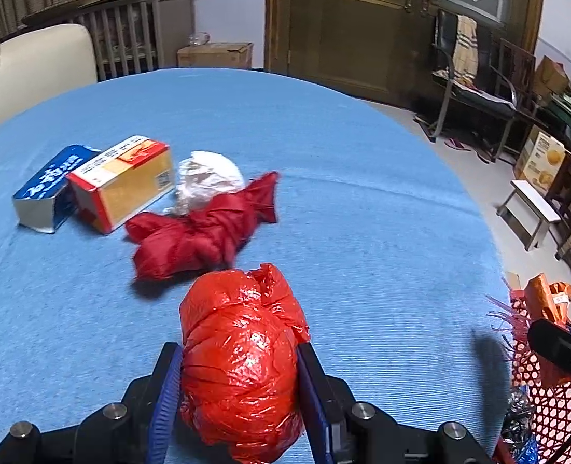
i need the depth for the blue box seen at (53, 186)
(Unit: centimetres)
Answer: 21.9 centimetres
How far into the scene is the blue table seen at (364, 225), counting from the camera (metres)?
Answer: 0.271 metres
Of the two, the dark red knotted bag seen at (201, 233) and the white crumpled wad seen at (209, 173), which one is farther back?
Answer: the white crumpled wad
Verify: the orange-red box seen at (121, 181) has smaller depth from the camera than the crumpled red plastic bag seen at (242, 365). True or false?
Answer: false
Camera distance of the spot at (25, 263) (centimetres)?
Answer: 20.1 centimetres
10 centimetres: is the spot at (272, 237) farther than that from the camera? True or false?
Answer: true
